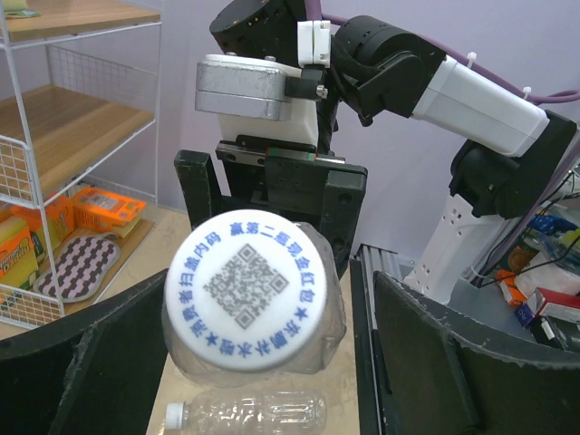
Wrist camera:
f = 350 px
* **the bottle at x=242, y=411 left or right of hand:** left
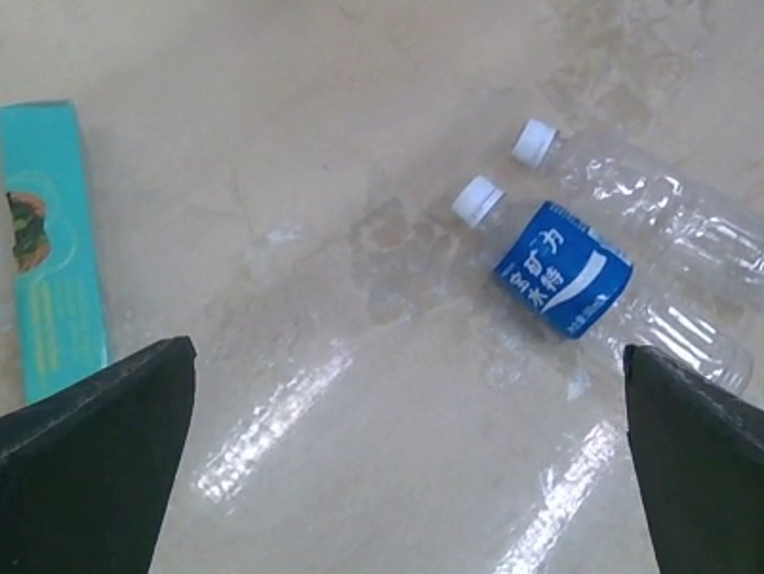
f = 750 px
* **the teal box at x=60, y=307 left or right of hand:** left
